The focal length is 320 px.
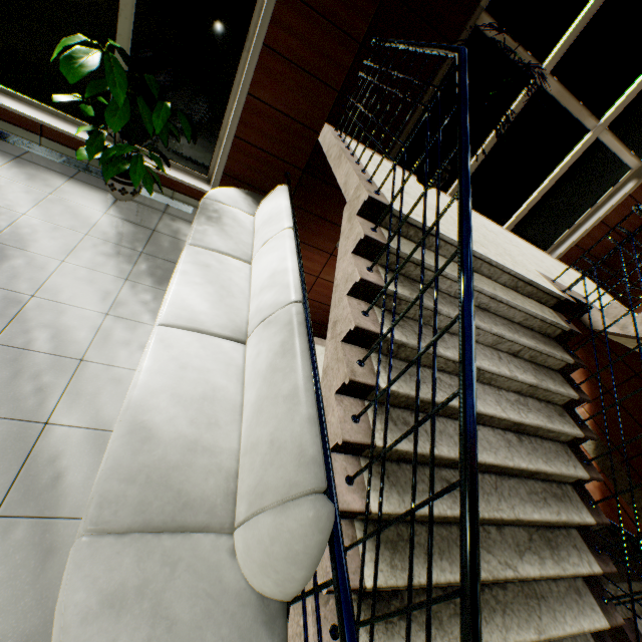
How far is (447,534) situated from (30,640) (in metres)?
2.18

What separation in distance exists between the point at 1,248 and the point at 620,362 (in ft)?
27.8

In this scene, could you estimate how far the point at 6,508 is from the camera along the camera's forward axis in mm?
1602

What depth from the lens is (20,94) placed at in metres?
3.70

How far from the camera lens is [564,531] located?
8.65 feet

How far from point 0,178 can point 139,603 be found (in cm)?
406

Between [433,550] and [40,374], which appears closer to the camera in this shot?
[433,550]

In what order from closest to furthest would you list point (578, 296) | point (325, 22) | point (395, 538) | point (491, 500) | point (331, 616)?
1. point (331, 616)
2. point (395, 538)
3. point (491, 500)
4. point (325, 22)
5. point (578, 296)

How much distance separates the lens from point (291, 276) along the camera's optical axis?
234 centimetres

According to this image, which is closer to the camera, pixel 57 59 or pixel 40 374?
pixel 40 374

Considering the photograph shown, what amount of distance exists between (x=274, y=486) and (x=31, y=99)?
514 centimetres

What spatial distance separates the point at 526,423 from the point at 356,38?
429 centimetres

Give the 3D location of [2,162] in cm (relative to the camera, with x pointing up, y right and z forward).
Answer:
(166, -334, 336)

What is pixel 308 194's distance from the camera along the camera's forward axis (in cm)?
469

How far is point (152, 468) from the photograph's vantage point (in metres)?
1.47

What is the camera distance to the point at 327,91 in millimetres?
3893

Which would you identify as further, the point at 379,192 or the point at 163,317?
the point at 379,192

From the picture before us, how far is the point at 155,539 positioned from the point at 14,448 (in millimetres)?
1143

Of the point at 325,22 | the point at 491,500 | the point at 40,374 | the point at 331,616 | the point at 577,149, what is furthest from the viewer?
the point at 577,149

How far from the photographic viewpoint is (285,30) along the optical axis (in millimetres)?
3480

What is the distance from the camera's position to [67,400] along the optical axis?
2070 mm

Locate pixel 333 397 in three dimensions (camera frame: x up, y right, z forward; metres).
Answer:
(-0.48, 0.08, 1.99)

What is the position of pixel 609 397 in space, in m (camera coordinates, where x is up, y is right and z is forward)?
(-1.34, 5.03, 5.60)
